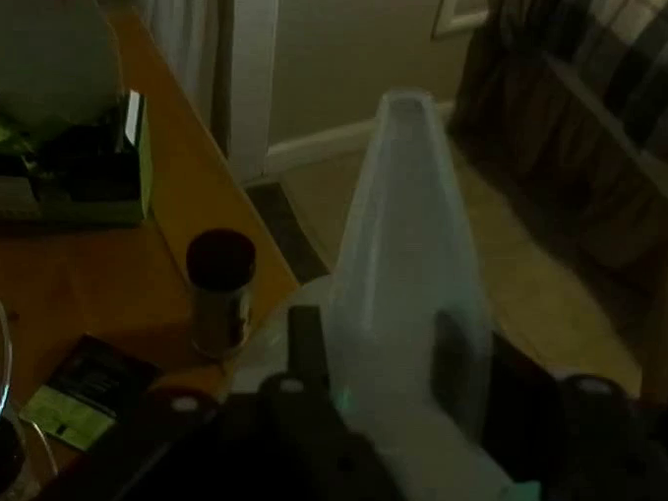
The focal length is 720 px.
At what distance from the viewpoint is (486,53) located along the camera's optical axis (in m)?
2.208

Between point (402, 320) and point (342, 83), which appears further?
point (342, 83)

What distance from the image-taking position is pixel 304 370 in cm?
13.5

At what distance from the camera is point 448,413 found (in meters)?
0.158

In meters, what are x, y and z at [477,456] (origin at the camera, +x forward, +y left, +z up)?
(0.148, -0.028, -0.041)

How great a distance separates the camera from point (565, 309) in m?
1.859

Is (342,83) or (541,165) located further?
(541,165)

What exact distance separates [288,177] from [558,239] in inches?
29.47

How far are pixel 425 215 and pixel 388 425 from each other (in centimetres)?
5.2

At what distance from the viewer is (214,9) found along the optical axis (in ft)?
5.055

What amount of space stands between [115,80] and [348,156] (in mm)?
1572

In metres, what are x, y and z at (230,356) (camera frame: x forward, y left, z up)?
(0.512, 0.075, -0.076)

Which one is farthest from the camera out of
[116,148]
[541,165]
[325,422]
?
[541,165]

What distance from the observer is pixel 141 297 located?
54.6 cm

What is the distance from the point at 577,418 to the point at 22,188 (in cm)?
53.1

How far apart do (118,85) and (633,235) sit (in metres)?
1.623

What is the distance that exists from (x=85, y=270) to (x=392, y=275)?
1.462 feet

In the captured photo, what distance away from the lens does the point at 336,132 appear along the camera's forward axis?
2073mm

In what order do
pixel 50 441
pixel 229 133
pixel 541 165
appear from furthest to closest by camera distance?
pixel 541 165, pixel 229 133, pixel 50 441

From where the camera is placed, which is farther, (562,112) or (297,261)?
(562,112)

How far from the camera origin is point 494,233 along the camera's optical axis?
2018 mm

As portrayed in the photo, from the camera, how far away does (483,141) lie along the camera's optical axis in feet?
7.526

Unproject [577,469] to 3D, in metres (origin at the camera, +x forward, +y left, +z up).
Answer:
(0.100, -0.032, -0.029)
